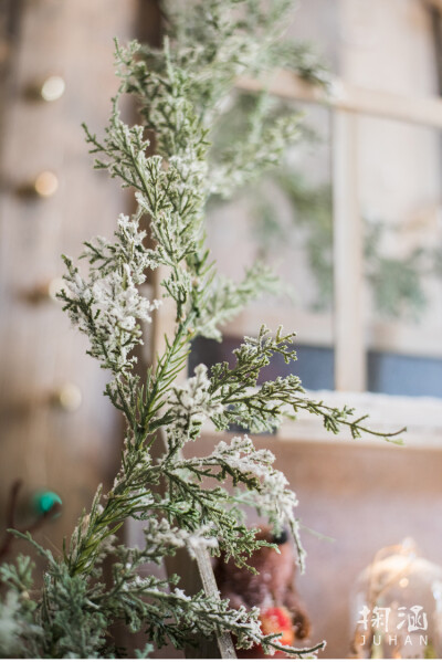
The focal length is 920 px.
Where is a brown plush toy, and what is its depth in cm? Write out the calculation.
Pixel: (267, 589)
Endpoints: (256, 534), (293, 644)
Size in pixels = sqrt((293 - 256)^2 + (644 - 534)^2) = 116 px
Physical size ≈ 11.0 cm
Distance from the camera = focal length * physical size / size in pixels = 920 * 11.0 / 116 = 87.2 cm
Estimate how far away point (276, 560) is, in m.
0.879
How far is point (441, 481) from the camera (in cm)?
109.5
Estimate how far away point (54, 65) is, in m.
1.104
